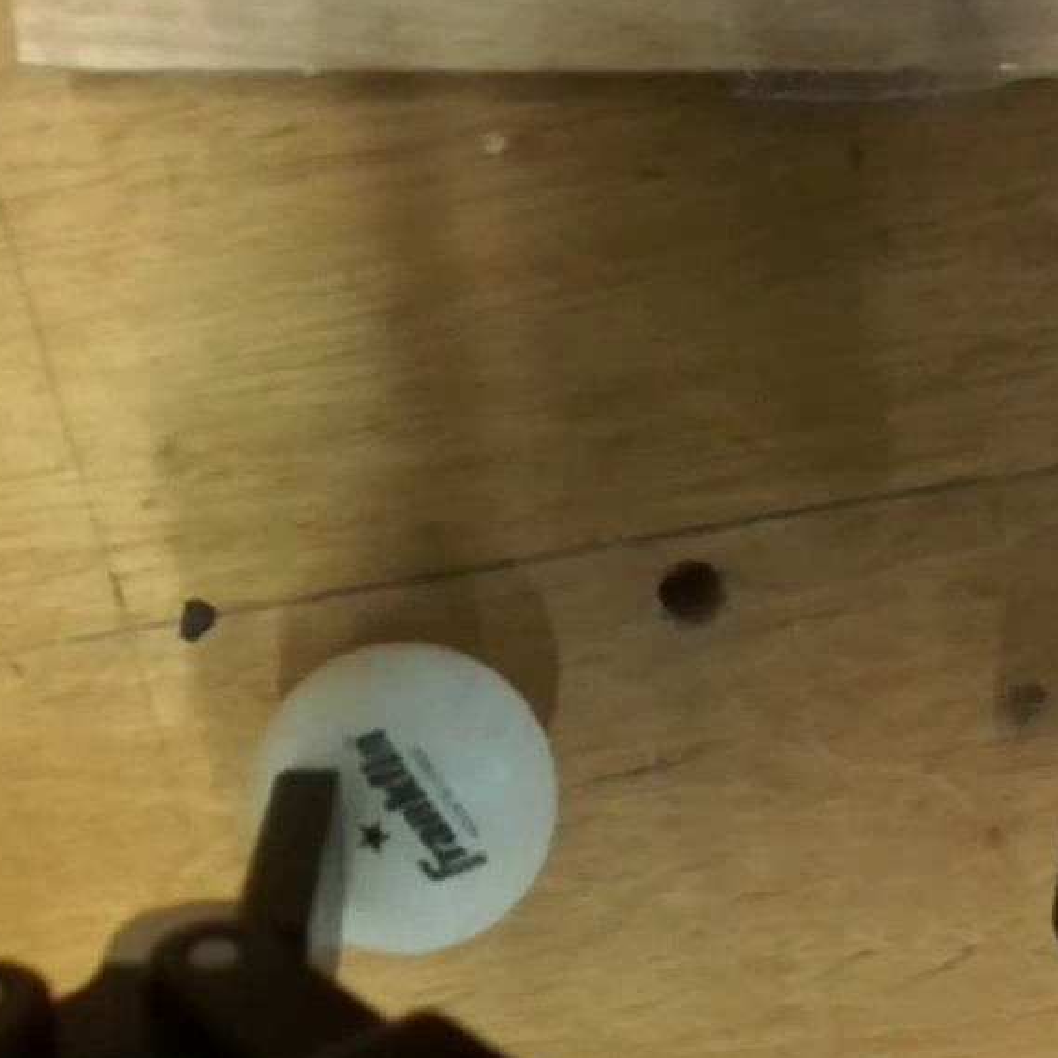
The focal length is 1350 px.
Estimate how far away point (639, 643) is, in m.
0.191
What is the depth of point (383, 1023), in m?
0.098
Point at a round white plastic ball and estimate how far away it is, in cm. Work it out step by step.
Position in the image: (445, 793)
Opposite edges: (319, 667), (503, 914)
Size in pixels = sqrt((503 - 319)^2 + (914 - 667)^2) = 308 px
Physical size ≈ 3.9 cm
Distance from the camera = focal length * physical size / size in pixels = 1350 * 3.9 / 308 = 17.1 cm
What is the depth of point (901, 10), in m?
0.147
